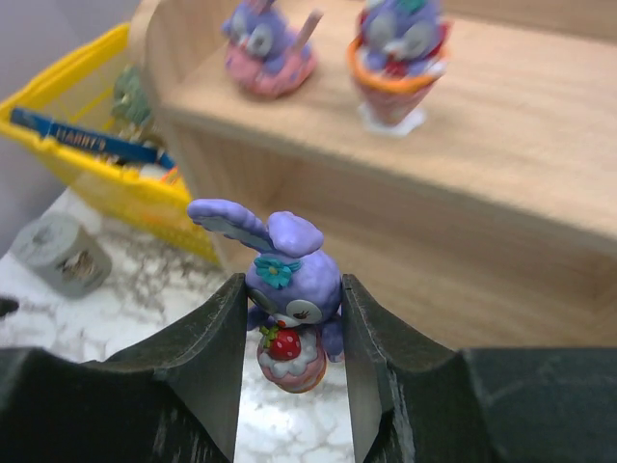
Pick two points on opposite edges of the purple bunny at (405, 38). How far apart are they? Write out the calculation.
Real size ~ 3.7 cm
Opposite edges: (363, 38), (442, 38)
Size in the image = 442 - 363 = 79 px
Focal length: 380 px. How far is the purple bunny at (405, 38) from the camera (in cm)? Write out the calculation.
Depth = focal length * real size / size in the image = 380 * 3.7 / 79 = 17.8 cm
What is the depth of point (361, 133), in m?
0.229
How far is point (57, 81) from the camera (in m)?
0.630
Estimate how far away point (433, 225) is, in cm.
44.9
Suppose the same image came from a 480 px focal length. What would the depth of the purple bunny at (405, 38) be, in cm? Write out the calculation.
Depth = focal length * real size / size in the image = 480 * 3.7 / 79 = 22.5 cm
